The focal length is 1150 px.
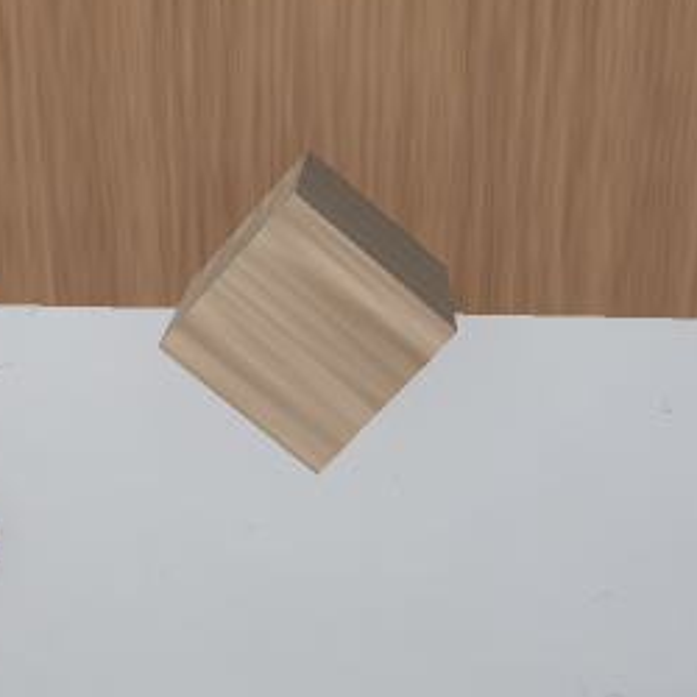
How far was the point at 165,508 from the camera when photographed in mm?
251

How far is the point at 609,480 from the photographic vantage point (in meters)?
0.245

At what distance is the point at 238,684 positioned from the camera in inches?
10.49

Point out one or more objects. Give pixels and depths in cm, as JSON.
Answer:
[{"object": "cube", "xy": [313, 313], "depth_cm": 19.4}]

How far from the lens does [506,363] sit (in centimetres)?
23.6

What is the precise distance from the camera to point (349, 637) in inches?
10.27

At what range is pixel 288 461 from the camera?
245 millimetres

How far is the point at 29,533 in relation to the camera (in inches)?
10.00
